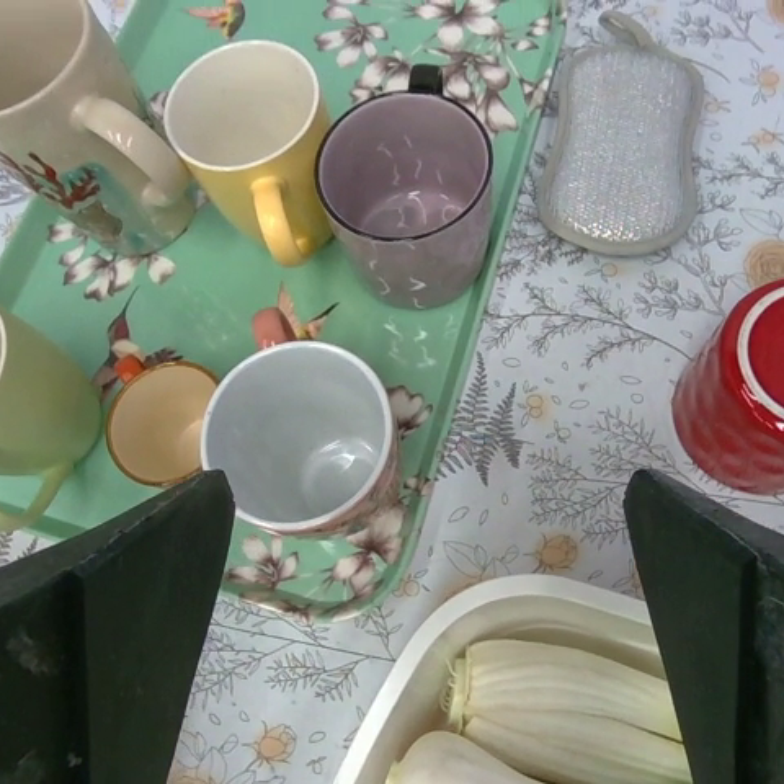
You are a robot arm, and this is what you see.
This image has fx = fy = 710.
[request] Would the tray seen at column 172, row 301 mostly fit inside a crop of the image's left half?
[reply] yes
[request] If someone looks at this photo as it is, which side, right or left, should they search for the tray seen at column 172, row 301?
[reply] left
